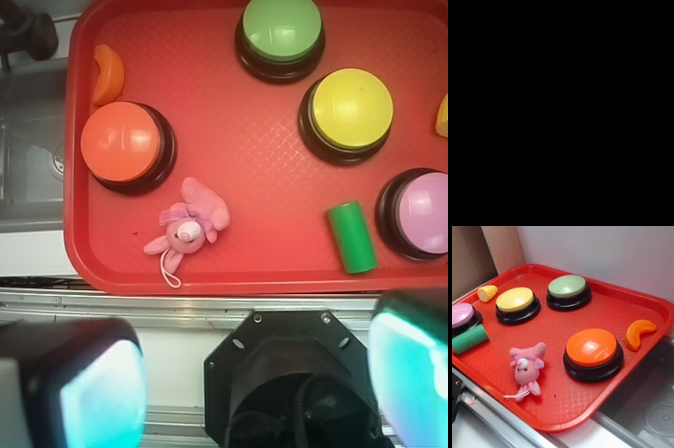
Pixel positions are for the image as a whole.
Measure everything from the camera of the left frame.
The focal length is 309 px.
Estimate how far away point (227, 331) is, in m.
0.292
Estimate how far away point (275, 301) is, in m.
0.290
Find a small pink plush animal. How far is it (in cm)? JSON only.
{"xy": [188, 227], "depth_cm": 26.3}
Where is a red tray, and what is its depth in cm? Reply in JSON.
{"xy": [259, 158], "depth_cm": 30.0}
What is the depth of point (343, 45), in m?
0.310
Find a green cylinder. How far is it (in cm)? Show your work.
Pixel: (352, 238)
Edge pixels: (341, 204), (363, 273)
Size in the image = √((363 - 341)² + (273 - 204)²) = 72 px
Physical size ≈ 6.5 cm
Distance from the camera = focal length · physical size / size in the image = 309 · 6.5 / 72 = 27.9 cm
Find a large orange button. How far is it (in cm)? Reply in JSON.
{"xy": [124, 146], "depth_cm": 26.3}
